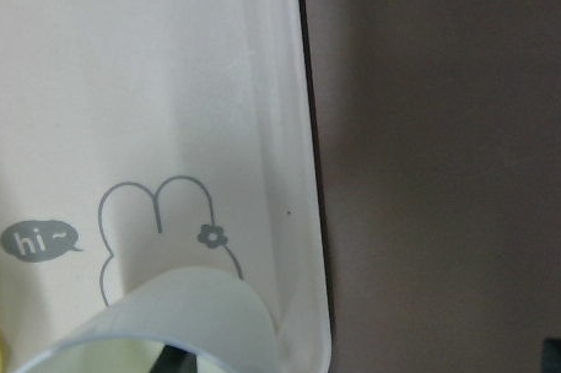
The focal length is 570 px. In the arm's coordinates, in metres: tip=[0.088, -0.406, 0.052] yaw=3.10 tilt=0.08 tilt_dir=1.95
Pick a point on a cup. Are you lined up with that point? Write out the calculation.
Cup: at (199, 311)
Going straight down, the gripper lands at: (359, 270)
Error right in the image ≈ -0.053 m
Error up in the image ≈ 0.004 m
Image right, in the arm's axes = (cos(yaw), sin(yaw)) = (cos(3.10), sin(3.10)) = (-0.999, 0.042)
Image up, in the arm's axes = (-sin(yaw), cos(yaw)) = (-0.042, -0.999)
Move = error right × image right + error up × image up = -0.053 × (-0.999, 0.042) + 0.004 × (-0.042, -0.999) = (0.053, -0.006) m
Goal = tip + move = (0.088, -0.406) + (0.053, -0.006) = (0.141, -0.412) m
Length of the move = √(0.053² + (-0.006)²) = 0.053 m
Lined up (within 0.02 m)? 0.053 ≥ 0.02, so no
